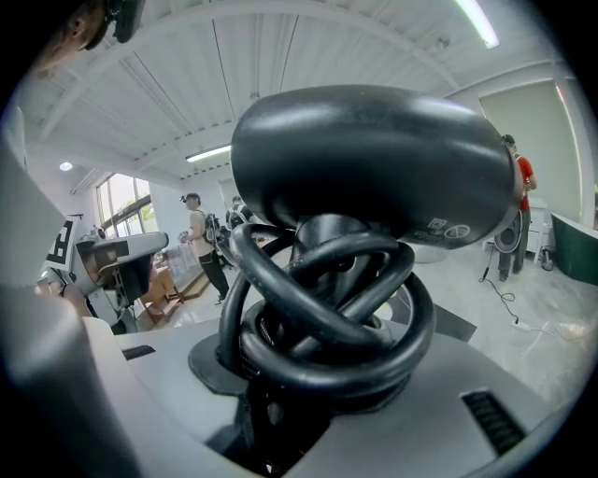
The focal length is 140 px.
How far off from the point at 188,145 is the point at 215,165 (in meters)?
1.550

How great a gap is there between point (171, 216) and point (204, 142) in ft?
8.942

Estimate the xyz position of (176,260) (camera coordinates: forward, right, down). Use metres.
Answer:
(2.978, -3.248, 0.517)

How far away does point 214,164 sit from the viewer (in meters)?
3.269

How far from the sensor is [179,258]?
3121 millimetres

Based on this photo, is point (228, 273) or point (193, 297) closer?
point (193, 297)

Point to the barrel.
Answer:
[374, 158]

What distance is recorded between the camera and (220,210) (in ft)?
12.738

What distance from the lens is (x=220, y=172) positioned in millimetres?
3588

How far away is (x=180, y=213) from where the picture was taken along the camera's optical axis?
3.458 m

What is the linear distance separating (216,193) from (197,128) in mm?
2279

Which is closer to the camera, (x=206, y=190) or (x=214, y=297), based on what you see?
(x=214, y=297)

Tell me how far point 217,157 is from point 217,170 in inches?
28.63

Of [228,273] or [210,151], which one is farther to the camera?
[228,273]

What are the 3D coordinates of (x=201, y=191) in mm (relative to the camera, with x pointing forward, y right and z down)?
(3572, -2940, -1467)

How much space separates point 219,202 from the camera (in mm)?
3805

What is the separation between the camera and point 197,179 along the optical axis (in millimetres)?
3444

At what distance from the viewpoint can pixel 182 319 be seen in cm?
170.5
